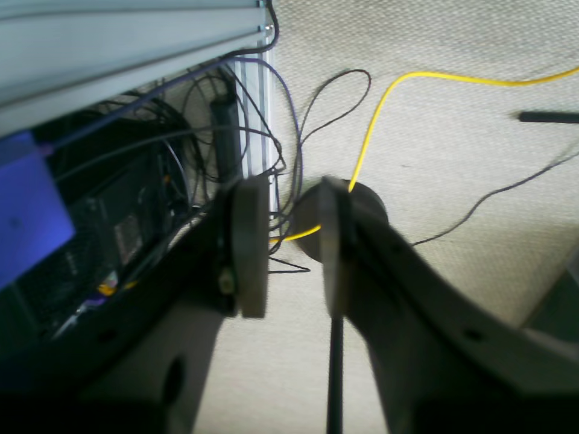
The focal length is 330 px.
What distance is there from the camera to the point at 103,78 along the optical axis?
181 mm

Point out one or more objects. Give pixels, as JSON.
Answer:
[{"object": "yellow cable", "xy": [485, 81]}]

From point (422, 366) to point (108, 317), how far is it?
2.35 inches

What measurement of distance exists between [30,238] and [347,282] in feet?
0.38

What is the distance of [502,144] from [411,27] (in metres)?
0.27

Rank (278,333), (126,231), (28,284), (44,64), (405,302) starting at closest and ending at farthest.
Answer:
(405,302) → (44,64) → (28,284) → (126,231) → (278,333)

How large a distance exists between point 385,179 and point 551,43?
1.106ft

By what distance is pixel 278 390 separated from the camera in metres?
1.18

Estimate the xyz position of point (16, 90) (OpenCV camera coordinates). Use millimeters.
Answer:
(-111, -52, 134)

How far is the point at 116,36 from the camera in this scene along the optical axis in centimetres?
18.7

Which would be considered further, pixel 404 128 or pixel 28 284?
pixel 404 128

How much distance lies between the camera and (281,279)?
2.873ft

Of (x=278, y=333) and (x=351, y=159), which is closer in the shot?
(x=351, y=159)

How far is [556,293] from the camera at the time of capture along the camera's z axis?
0.74 m

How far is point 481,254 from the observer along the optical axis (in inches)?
29.45

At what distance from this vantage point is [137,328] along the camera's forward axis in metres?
0.06

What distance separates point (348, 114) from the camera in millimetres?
614

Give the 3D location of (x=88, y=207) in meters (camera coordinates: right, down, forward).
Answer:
(-0.271, -0.013, 0.447)
